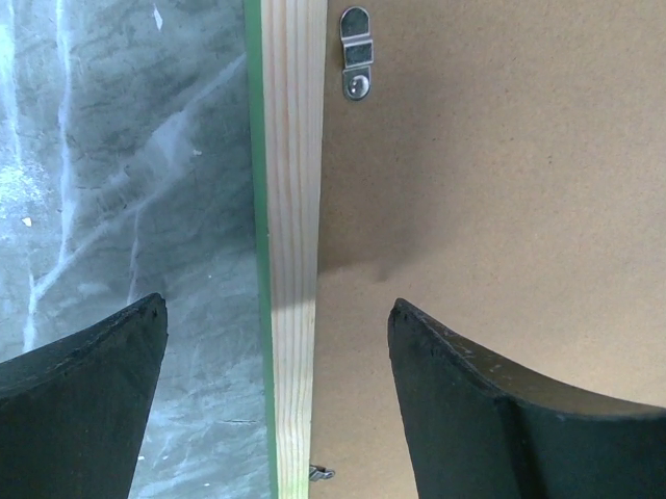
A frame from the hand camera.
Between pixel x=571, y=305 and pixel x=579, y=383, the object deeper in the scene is pixel x=579, y=383.
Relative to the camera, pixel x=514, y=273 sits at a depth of 20 cm.
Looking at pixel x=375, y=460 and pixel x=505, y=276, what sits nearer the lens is pixel x=505, y=276.
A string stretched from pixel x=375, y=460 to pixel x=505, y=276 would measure 12 cm.
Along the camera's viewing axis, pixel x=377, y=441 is 24 cm out.
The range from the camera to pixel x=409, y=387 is 12 cm.
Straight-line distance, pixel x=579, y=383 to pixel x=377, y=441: 12 cm.
